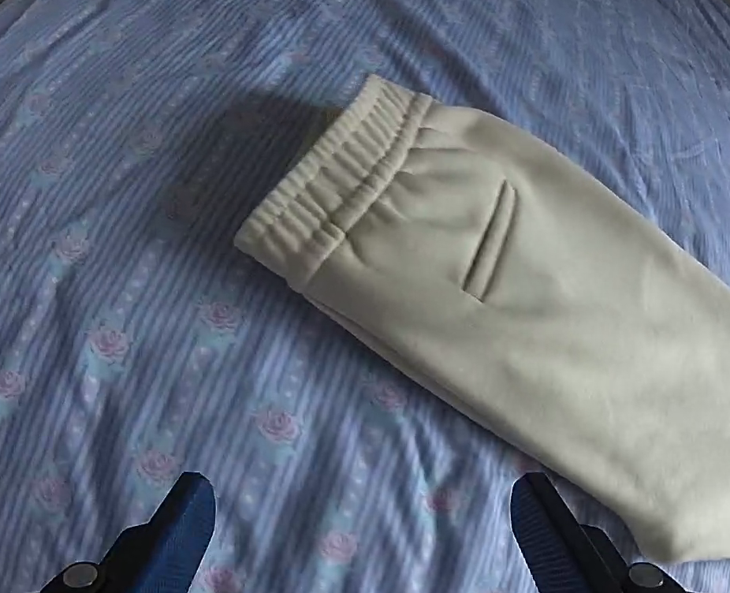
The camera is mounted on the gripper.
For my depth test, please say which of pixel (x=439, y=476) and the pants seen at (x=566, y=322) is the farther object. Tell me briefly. The pants seen at (x=566, y=322) is deeper.
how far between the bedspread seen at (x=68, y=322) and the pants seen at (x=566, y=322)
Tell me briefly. It comes to 0.307 m.
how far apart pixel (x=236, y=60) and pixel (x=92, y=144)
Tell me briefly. Roughly 0.129 m in a straight line.
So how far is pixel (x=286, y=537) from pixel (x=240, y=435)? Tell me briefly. Roughly 0.059 m in a straight line.
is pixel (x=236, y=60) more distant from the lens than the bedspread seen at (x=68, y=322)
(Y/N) Y
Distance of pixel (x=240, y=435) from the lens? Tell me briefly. Somewhere near 0.239 m.
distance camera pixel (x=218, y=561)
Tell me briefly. 0.211 m, roughly.
